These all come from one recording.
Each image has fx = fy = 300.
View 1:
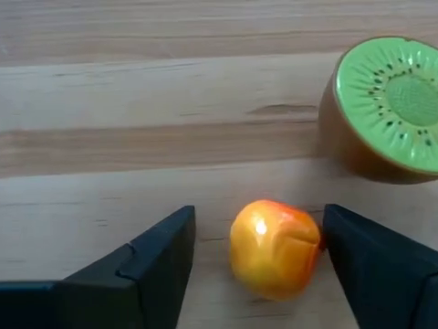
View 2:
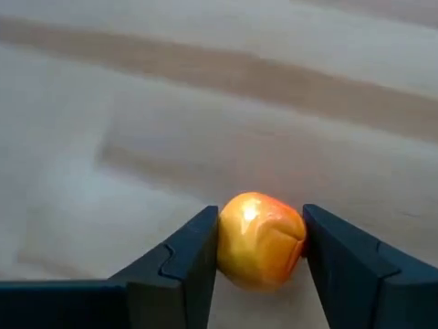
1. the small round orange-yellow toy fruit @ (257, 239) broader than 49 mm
no
